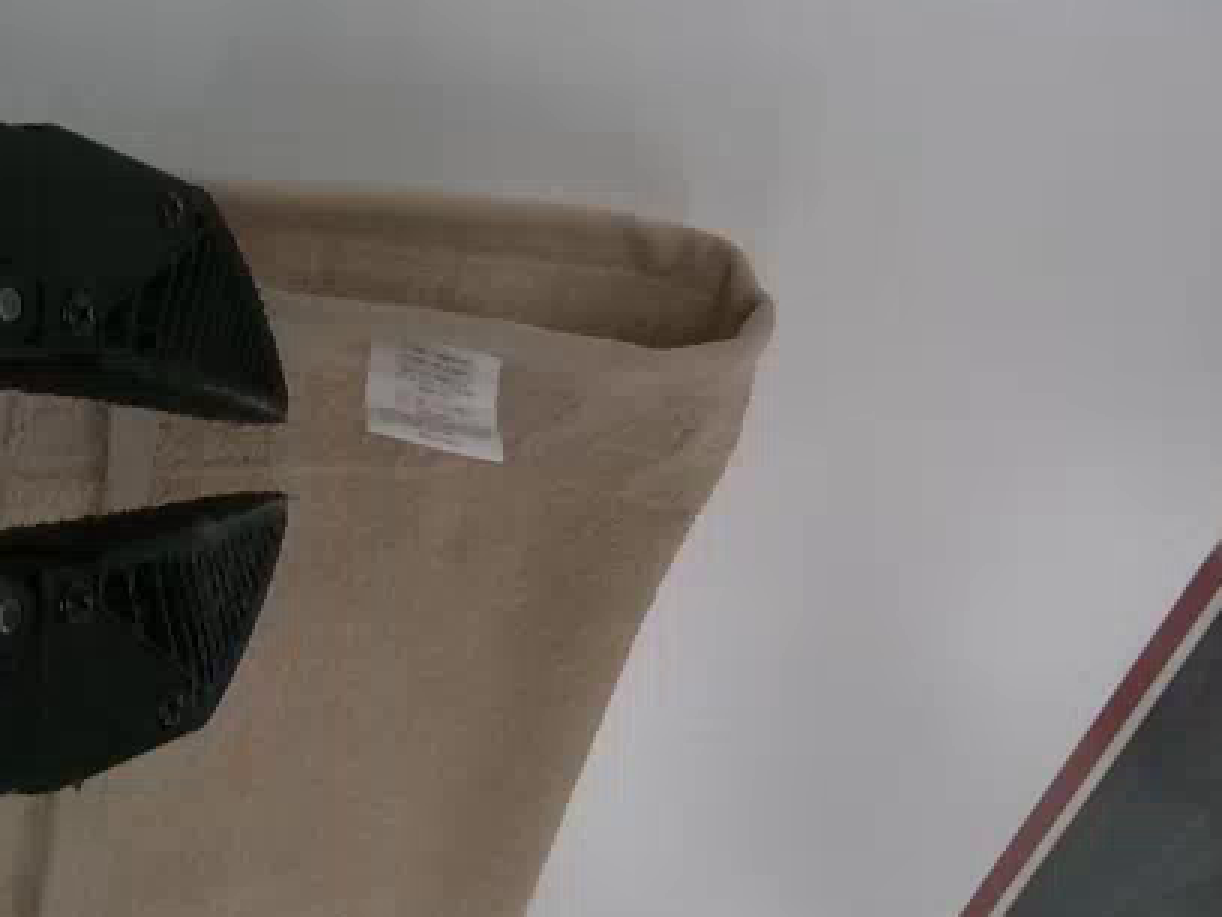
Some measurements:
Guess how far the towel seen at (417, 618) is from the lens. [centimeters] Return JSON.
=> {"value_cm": 31.2}
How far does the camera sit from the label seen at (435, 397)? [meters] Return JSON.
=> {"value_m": 0.261}
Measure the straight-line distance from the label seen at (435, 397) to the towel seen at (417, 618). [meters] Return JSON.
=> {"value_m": 0.077}
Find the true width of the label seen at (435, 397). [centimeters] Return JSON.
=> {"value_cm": 2.9}
